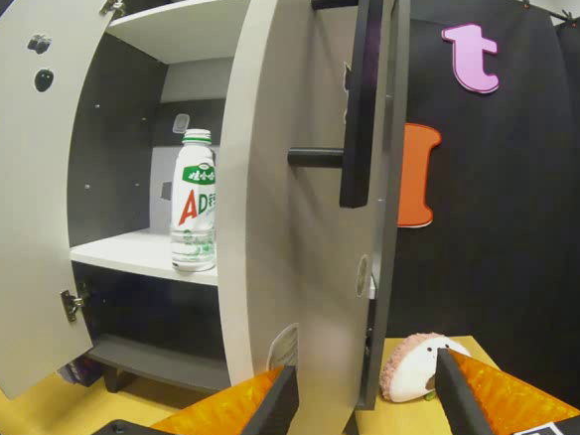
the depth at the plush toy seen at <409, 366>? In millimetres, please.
519 mm
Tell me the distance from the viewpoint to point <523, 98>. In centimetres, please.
74.3 cm
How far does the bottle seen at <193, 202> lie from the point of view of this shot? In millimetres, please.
399 mm
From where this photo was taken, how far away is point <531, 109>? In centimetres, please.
73.9 cm
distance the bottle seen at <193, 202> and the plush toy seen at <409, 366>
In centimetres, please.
51.2 cm
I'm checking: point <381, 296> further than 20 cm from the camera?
yes
